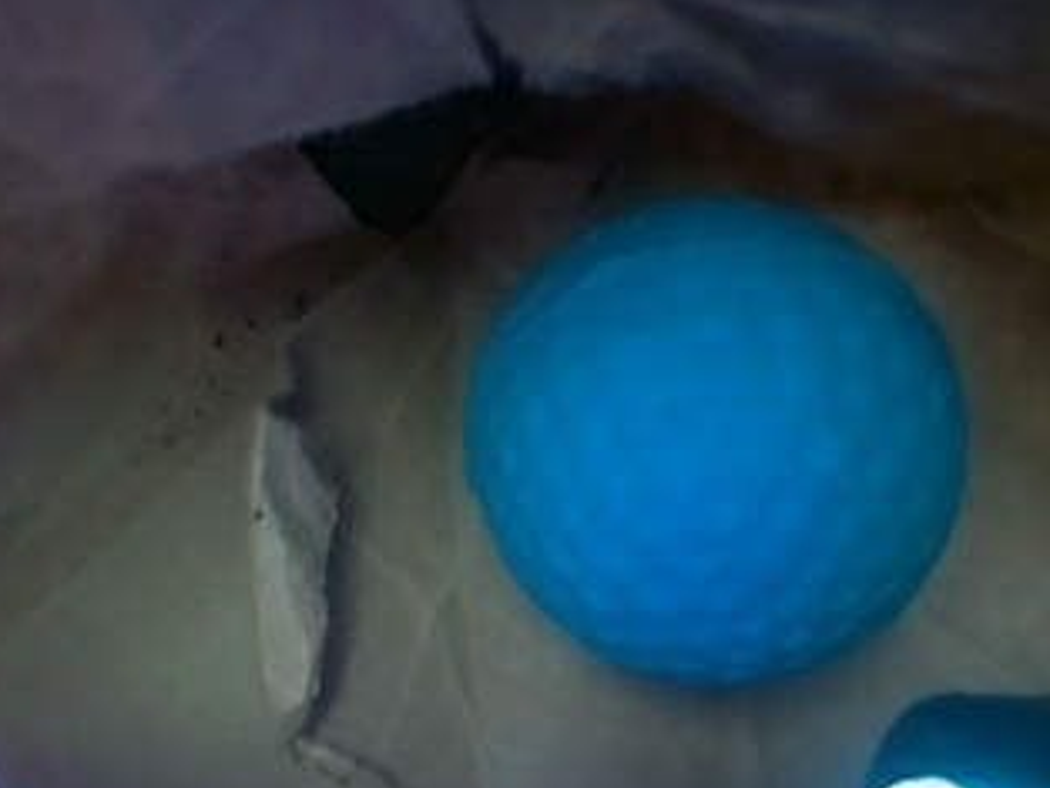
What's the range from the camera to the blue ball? 7.8 centimetres
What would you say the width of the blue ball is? 3.8 centimetres
